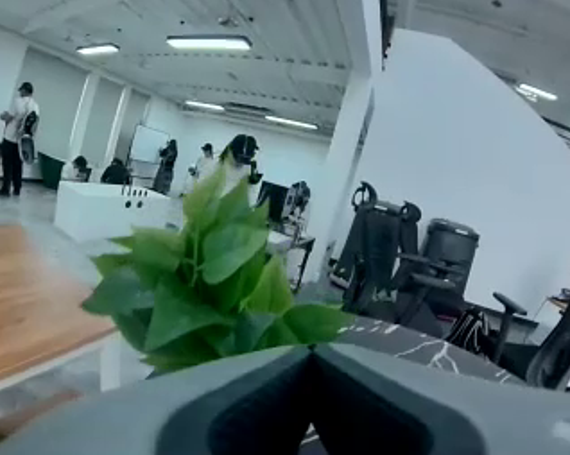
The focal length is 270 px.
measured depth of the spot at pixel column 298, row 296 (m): 2.5
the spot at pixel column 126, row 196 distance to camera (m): 3.4
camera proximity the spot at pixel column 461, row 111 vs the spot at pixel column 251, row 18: spot at pixel column 251, row 18
